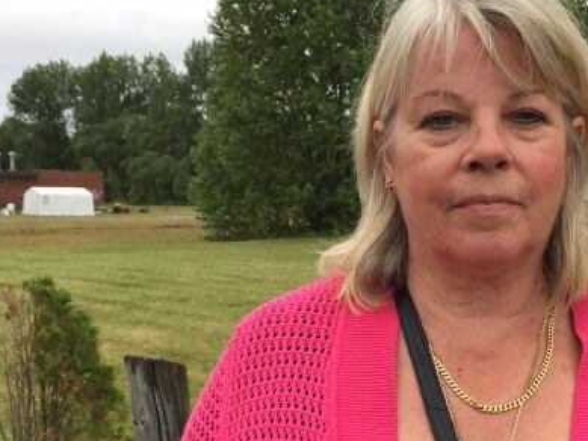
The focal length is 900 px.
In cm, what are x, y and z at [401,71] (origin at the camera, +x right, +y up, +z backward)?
(22, 30, -180)

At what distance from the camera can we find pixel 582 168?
1996 mm

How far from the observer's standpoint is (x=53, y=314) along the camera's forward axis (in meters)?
6.15

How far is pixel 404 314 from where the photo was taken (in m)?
1.90

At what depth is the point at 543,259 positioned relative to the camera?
6.54 feet

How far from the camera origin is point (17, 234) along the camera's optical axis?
3985 centimetres

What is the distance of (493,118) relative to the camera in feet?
5.65

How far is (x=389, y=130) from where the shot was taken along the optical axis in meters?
1.90

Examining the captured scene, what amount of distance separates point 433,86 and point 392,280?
1.49 ft

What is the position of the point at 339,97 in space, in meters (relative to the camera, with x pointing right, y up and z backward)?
(1.70, 4.48, -33.27)

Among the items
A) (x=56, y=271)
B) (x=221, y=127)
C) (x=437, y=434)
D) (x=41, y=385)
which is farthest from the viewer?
(x=221, y=127)

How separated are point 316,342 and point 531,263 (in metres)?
0.49

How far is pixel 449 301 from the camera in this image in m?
1.90

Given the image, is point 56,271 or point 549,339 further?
point 56,271

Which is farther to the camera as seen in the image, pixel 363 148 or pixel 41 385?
pixel 41 385

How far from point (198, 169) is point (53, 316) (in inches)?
1181

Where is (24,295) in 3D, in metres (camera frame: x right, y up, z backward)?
(-1.44, -0.41, -5.06)

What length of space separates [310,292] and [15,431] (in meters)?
3.11

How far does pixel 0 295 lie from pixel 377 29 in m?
2.91

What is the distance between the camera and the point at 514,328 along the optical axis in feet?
6.18

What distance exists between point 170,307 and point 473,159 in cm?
1320

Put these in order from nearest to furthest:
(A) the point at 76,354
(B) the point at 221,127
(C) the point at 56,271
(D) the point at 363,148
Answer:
(D) the point at 363,148, (A) the point at 76,354, (C) the point at 56,271, (B) the point at 221,127

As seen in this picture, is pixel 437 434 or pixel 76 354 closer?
pixel 437 434
